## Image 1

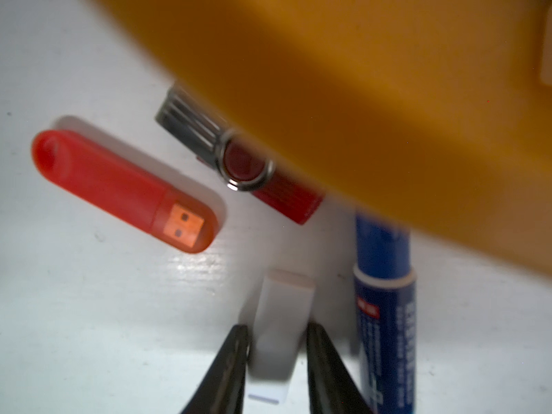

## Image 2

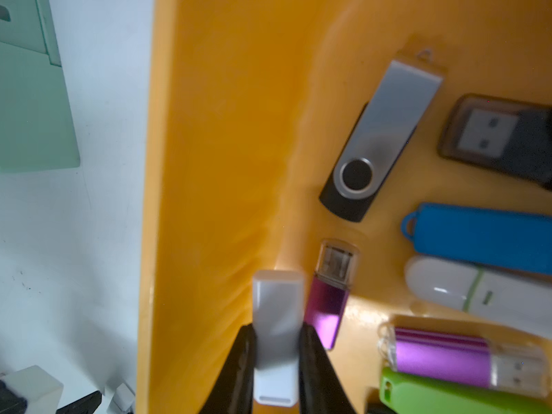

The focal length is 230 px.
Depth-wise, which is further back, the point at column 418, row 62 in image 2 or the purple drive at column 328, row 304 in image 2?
purple drive at column 328, row 304 in image 2

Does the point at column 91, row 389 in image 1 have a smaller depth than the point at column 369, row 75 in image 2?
No

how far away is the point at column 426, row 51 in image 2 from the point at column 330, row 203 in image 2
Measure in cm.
5.7

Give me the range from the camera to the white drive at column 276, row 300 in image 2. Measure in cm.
8.3

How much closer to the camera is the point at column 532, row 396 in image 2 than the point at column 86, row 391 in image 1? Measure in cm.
2.5

